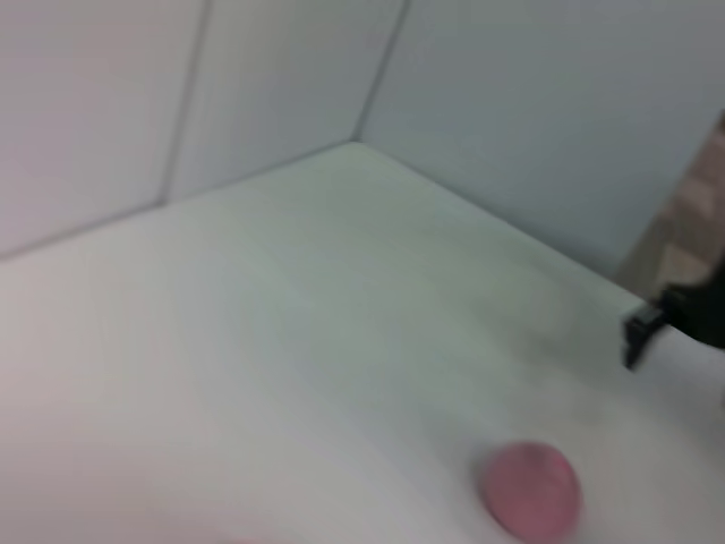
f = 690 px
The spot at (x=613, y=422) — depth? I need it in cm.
60.7
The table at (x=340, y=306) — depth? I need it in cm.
59.5
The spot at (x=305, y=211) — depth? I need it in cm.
71.2
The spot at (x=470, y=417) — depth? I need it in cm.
53.9
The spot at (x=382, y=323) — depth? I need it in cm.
59.9
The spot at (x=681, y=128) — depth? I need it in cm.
77.1
